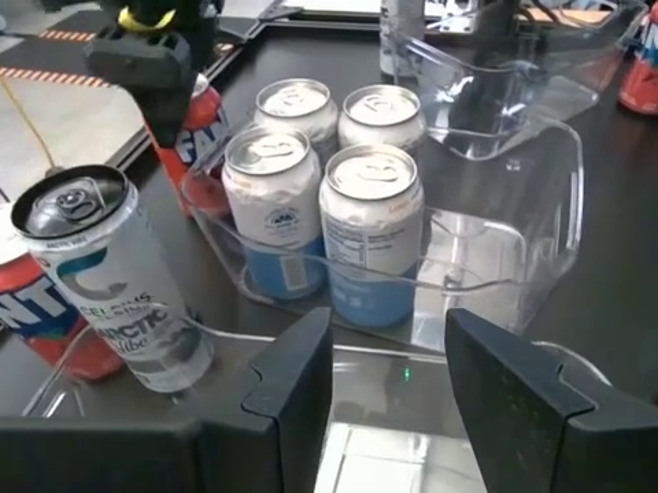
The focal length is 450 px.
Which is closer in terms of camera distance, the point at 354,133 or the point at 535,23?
the point at 354,133

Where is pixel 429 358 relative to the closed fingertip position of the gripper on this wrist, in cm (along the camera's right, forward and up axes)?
(5.7, 21.0, -6.1)

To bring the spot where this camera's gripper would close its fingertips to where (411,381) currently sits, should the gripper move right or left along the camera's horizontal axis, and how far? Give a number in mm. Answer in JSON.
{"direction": "right", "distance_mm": 42}

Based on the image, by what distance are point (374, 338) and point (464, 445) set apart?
97 mm

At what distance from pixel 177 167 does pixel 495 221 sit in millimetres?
290

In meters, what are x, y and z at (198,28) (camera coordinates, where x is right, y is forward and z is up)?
(-0.093, 0.321, 0.155)

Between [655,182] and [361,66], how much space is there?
0.409m

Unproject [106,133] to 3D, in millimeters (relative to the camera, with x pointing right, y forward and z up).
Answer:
(-1070, 2200, 545)

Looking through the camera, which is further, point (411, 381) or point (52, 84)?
point (52, 84)

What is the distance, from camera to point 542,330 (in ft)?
1.067

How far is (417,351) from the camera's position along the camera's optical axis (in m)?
0.324

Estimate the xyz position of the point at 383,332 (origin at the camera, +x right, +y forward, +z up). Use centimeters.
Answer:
(4.2, 33.6, -6.5)

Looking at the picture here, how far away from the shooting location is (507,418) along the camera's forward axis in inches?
2.86

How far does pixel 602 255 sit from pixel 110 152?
7.037 ft

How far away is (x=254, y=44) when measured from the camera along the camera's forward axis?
71.9 cm

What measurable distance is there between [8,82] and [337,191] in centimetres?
318.8

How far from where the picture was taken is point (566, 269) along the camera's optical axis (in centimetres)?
23.1

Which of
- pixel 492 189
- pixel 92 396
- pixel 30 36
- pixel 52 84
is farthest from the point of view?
pixel 30 36

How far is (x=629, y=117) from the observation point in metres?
0.506

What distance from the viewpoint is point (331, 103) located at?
1.101 ft

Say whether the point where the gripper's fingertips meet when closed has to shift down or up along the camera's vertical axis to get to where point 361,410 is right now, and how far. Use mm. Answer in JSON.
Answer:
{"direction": "down", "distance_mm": 91}

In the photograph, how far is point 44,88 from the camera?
259.4 centimetres

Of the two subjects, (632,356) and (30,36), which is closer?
(632,356)

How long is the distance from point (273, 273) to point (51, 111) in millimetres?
2604

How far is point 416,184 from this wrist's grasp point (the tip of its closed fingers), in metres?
0.167

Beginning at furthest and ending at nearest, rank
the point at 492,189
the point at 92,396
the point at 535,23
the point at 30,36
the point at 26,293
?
1. the point at 30,36
2. the point at 535,23
3. the point at 492,189
4. the point at 92,396
5. the point at 26,293

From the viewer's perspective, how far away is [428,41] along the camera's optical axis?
0.672 meters
